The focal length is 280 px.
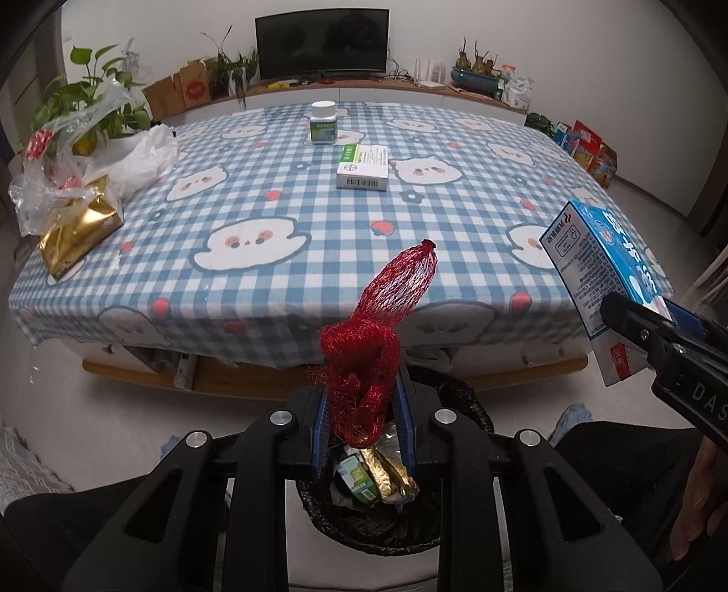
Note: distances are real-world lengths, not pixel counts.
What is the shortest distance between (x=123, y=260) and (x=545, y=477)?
40.6cm

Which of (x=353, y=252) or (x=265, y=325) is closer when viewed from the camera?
(x=265, y=325)

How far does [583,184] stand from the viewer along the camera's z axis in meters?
0.42

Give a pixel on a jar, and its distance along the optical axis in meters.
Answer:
[323, 124], 0.373 meters

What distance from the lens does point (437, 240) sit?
27.3 centimetres

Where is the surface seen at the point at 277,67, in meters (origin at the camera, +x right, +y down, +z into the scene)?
(-0.478, -1.321, 1.138)

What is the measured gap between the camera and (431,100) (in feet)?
4.06

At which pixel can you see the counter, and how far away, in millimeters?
[318, 237], 271 millimeters

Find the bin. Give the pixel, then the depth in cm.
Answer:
(413, 523), 33.4 cm

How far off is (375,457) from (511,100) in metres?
1.88

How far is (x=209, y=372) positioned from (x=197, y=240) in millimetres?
320

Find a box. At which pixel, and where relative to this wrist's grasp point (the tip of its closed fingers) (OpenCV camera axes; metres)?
(364, 165), offset (0.004, -0.198, 0.187)

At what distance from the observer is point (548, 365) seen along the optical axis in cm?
49.9

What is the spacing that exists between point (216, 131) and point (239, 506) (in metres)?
0.67

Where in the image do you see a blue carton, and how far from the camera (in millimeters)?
(596, 272), 119 millimeters

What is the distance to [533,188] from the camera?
36.4 cm

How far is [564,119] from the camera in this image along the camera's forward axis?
54.76 inches

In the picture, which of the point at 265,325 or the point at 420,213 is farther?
the point at 420,213

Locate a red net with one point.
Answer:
(364,364)

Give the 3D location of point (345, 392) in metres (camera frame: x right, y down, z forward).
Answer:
(-0.006, 0.034, 0.098)

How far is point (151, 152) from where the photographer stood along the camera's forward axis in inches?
14.35

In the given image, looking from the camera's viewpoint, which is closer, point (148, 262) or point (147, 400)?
point (148, 262)

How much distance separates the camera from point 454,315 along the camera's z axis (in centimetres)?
23.9
